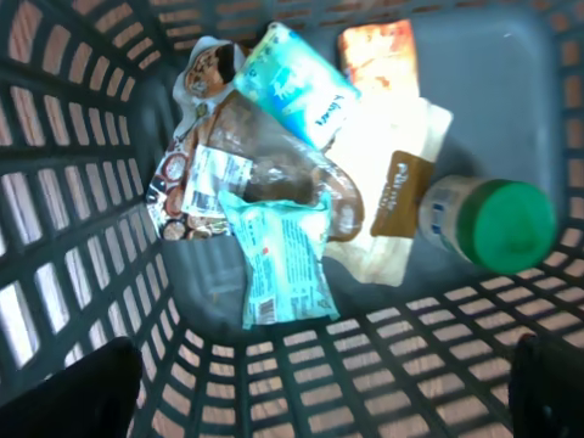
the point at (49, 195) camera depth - 17 cm
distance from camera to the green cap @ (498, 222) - 26 cm
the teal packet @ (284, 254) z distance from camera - 28 cm
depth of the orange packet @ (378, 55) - 29 cm
